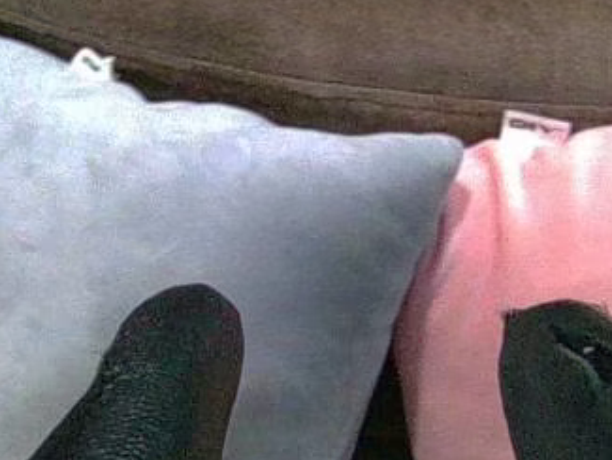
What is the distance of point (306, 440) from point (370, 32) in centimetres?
18.4

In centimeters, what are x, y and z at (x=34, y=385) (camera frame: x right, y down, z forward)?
(-11.4, 6.5, 31.7)

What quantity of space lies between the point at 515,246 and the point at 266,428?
12.7cm

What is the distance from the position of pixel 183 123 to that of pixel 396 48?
0.109 m

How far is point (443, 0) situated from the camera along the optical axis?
1.167ft

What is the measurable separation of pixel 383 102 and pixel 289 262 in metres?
0.106

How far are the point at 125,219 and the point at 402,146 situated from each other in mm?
112

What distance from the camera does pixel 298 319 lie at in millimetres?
297

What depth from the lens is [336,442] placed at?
0.324 m

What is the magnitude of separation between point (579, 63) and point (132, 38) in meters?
0.213

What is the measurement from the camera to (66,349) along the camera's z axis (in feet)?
1.008

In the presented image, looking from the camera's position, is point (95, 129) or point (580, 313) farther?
point (95, 129)

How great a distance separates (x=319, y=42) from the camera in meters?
0.359

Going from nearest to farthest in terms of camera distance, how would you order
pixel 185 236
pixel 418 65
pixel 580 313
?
pixel 580 313 → pixel 185 236 → pixel 418 65

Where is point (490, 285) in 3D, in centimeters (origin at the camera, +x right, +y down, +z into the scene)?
(7.9, 2.4, 32.5)

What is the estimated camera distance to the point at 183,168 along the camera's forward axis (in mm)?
295

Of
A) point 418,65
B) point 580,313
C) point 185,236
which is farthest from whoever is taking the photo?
point 418,65

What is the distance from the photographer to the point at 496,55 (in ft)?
1.146

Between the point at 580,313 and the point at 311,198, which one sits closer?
the point at 580,313

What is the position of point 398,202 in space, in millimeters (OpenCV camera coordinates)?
(35, -10, 296)

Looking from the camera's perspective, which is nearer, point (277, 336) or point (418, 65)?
point (277, 336)

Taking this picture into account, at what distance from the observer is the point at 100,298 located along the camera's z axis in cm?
29.9

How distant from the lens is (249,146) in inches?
11.71
